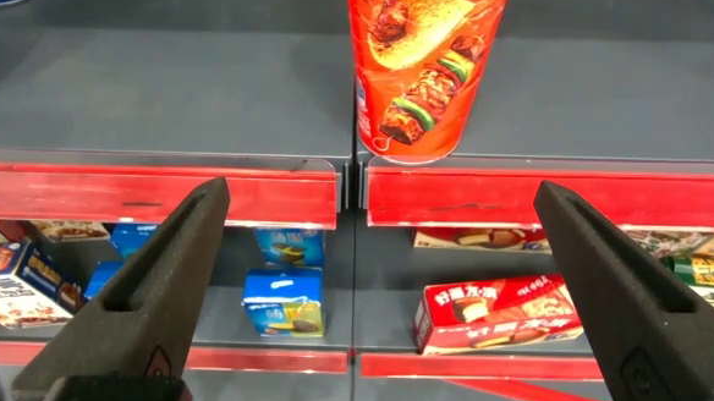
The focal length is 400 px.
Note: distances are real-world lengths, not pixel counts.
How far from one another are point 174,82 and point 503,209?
0.817 ft

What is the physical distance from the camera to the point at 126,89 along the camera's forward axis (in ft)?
0.94

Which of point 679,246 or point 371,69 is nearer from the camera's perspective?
point 371,69

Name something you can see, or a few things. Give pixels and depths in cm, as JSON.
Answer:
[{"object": "red can", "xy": [426, 69], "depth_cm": 19.7}]

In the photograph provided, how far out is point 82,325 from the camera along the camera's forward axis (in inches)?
2.85

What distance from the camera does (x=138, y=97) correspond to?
282mm

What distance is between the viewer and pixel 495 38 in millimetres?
320

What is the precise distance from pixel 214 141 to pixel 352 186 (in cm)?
9.4

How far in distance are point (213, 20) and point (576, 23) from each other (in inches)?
12.09

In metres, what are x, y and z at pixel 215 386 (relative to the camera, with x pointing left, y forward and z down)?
(0.244, 0.683, 0.323)

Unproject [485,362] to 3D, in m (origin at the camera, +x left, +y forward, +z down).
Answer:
(-0.182, 0.559, 0.229)

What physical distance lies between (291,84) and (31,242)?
0.45 m

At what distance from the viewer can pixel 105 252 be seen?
0.64m

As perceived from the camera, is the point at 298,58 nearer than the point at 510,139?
No

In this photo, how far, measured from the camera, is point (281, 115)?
272 mm

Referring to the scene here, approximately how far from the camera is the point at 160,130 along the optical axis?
0.865ft

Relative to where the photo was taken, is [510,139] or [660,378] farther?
[510,139]

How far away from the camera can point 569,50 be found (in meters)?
0.31
